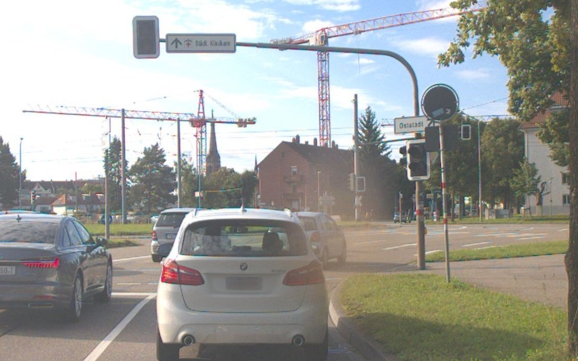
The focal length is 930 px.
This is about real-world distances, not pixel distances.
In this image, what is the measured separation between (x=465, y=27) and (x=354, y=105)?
55.1 meters

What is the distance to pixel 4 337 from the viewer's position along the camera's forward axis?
36.7ft

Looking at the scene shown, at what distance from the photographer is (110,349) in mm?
10202

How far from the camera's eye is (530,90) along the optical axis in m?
31.9

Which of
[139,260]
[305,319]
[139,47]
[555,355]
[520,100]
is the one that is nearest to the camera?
[555,355]

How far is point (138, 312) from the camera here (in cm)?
1412

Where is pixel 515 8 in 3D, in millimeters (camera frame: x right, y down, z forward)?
(2282, -1665, 9596)

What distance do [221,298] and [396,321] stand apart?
316cm

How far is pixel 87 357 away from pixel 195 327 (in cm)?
169

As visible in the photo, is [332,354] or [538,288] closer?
[332,354]

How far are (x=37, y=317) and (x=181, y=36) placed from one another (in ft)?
40.7

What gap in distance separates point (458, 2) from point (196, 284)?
4099 mm

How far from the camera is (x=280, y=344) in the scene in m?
8.82

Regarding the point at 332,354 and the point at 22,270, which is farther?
the point at 22,270

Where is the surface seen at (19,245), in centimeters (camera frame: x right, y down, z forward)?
(-346, 79, 1172)

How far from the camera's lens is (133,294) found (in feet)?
55.6

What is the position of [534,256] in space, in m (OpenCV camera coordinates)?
(6.94, 2.06, 26.67)

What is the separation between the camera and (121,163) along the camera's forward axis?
69694 millimetres

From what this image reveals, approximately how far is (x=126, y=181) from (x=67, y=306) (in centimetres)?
5878

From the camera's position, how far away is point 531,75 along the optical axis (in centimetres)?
3251

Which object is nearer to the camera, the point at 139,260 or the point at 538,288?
the point at 538,288

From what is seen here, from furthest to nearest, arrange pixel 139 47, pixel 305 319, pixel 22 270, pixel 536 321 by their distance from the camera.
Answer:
pixel 139 47, pixel 22 270, pixel 536 321, pixel 305 319

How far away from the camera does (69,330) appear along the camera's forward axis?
468 inches
